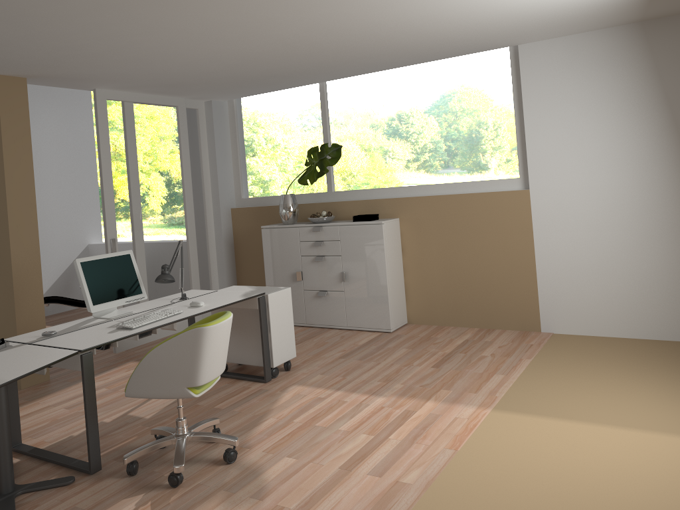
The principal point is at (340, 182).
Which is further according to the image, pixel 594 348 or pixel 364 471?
pixel 594 348

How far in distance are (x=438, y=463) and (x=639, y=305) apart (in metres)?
2.77

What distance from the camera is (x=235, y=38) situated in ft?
14.2

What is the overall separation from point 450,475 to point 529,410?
94cm

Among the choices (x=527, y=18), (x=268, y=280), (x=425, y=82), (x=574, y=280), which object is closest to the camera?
(x=527, y=18)

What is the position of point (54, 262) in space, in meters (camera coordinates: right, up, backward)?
(-4.02, -1.13, -8.23)

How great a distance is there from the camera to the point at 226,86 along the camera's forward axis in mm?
6243

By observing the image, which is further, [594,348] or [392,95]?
[392,95]

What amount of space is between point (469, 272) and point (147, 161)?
3.56 m

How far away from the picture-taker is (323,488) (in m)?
2.88

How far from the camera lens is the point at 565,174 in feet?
16.9

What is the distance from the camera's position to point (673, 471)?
2785 mm

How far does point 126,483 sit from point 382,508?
139 centimetres

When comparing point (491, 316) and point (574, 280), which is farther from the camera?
point (491, 316)

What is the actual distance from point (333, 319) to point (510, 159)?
2.40m

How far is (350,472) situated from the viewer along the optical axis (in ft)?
9.90

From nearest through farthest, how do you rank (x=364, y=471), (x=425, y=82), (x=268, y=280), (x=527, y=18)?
(x=364, y=471)
(x=527, y=18)
(x=425, y=82)
(x=268, y=280)

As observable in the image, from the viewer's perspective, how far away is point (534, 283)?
17.5 ft

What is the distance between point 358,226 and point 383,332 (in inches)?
42.2

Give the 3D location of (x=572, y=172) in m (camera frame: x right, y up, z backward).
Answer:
(2.04, 0.09, -5.13)

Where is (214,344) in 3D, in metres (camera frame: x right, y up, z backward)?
(-0.67, -0.87, -3.13)

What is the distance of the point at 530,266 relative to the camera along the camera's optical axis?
536 centimetres

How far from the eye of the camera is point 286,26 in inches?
162
